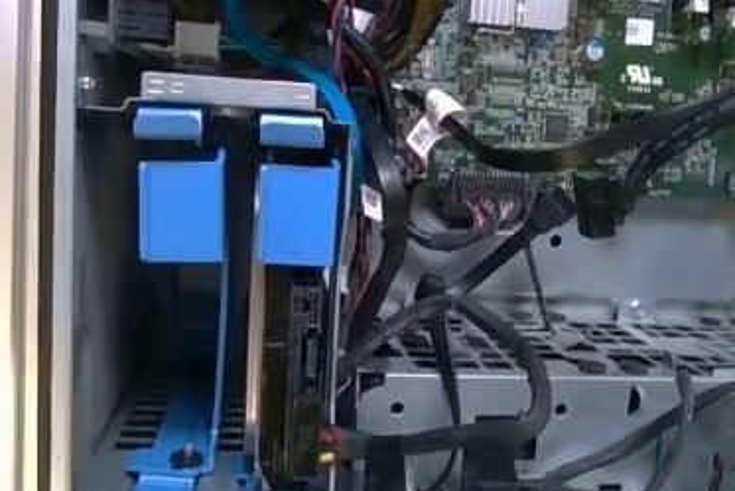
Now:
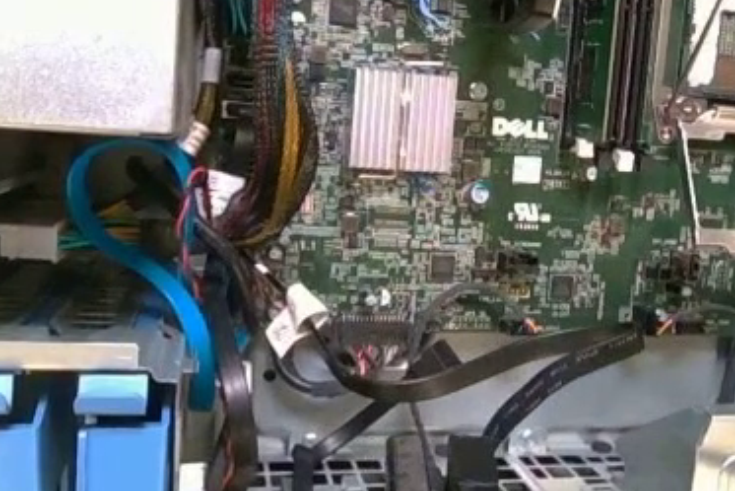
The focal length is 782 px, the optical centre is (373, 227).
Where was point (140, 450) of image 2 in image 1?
[315, 187]
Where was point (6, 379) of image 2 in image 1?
[197, 113]
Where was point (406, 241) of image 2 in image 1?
[522, 99]
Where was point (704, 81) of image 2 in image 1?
out of view
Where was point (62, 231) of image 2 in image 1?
[221, 31]
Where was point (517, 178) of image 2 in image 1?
[629, 40]
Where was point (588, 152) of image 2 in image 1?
[703, 8]
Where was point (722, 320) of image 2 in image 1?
out of view
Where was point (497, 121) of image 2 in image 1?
out of view
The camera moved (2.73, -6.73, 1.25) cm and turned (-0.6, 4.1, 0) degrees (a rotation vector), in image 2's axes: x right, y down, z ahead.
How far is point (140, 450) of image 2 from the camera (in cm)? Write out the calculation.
Same point in image 1: (315, 187)
Lens distortion: small
Corrected for the turn = (315, 187) rotated by (0.6, -4.1, 0) degrees = (258, 178)
Shift in y = 178 - 450 = -272 px
Pixels from centre = 178 - 227 = -49 px
Depth = (focal length · move down - pixels from centre · move ahead) / shift = (782 · (-6.73) - (-49) · 1.25) / (-272) = (-5262.86 - (-61.25)) / (-272) = -5201.61 / (-272) = 19.1 cm
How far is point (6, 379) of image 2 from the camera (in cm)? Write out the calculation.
Same point in image 1: (197, 113)
Lens distortion: small
Corrected for the turn = (197, 113) rotated by (0.6, -4.1, 0) degrees = (137, 102)
Shift in y = 102 - 379 = -277 px
Pixels from centre = 102 - 227 = -125 px
Depth = (focal length · move down - pixels from centre · move ahead) / shift = (782 · (-6.73) - (-125) · 1.25) / (-277) = (-5262.86 - (-156.25)) / (-277) = -5106.61 / (-277) = 18.4 cm
